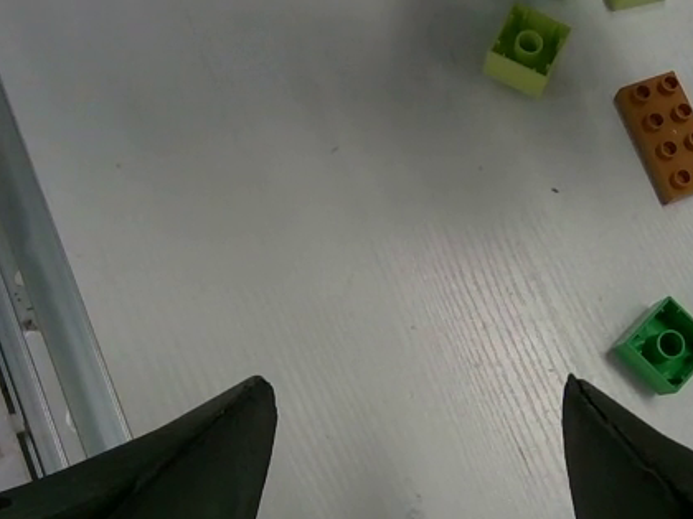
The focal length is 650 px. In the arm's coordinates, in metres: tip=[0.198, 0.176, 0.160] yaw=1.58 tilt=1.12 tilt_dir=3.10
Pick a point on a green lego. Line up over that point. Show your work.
Green lego: pixel (665, 346)
Going straight down, the gripper lands at: (396, 432)
Offset right in the image: about 0.122 m
Offset up in the image: about 0.040 m
Image right, in the arm's axes = (cos(yaw), sin(yaw)) = (cos(1.58), sin(1.58)) = (-0.009, 1.000)
Image up, in the arm's axes = (-sin(yaw), cos(yaw)) = (-1.000, -0.009)
Move = offset right * image right + offset up * image up = 0.122 * (-0.009, 1.000) + 0.040 * (-1.000, -0.009) = (-0.041, 0.122) m
Goal = tip + move = (0.198, 0.176) + (-0.041, 0.122) = (0.157, 0.298) m
Length of the move = sqrt((-0.041)^2 + 0.122^2) = 0.129 m
Lined up before the move (within 0.02 m)? 0.129 >= 0.02, so no
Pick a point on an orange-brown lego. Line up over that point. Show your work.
Orange-brown lego: pixel (654, 107)
Going straight down, the gripper lands at: (396, 432)
Offset right in the image: about 0.125 m
Offset up in the image: about 0.163 m
Image right, in the arm's axes = (cos(yaw), sin(yaw)) = (cos(1.58), sin(1.58)) = (-0.009, 1.000)
Image up, in the arm's axes = (-sin(yaw), cos(yaw)) = (-1.000, -0.009)
Move = offset right * image right + offset up * image up = 0.125 * (-0.009, 1.000) + 0.163 * (-1.000, -0.009) = (-0.164, 0.124) m
Goal = tip + move = (0.198, 0.176) + (-0.164, 0.124) = (0.034, 0.300) m
Length of the move = sqrt((-0.164)^2 + 0.124^2) = 0.206 m
Lined up before the move (within 0.02 m)? 0.206 >= 0.02, so no
